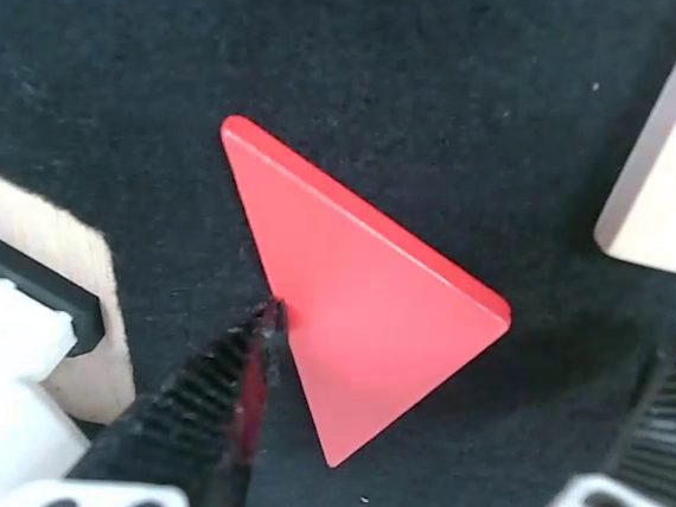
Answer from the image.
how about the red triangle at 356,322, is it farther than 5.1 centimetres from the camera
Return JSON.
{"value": true}
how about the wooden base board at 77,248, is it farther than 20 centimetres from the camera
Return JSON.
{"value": false}
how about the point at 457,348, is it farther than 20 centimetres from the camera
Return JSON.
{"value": false}
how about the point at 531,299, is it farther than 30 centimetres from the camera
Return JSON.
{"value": false}
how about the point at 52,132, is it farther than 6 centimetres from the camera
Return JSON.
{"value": true}
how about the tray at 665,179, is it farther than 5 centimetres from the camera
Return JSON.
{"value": true}
